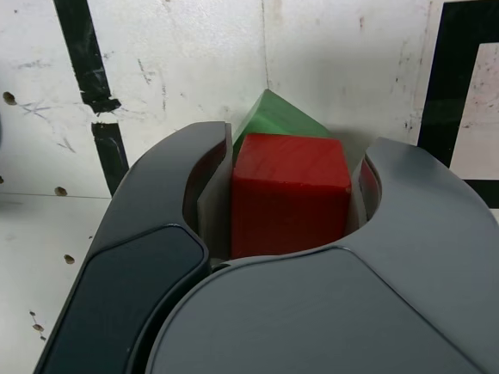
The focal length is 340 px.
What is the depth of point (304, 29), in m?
0.158
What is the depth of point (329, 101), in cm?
17.1
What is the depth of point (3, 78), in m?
0.201
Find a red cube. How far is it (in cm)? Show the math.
Location: (291, 187)
Edges: (231, 196), (349, 196)
Span in pixels = 349 - 231 = 118 px
True span ~ 3.8 cm
Distance = focal length * true span / span in pixels = 340 * 3.8 / 118 = 10.9 cm
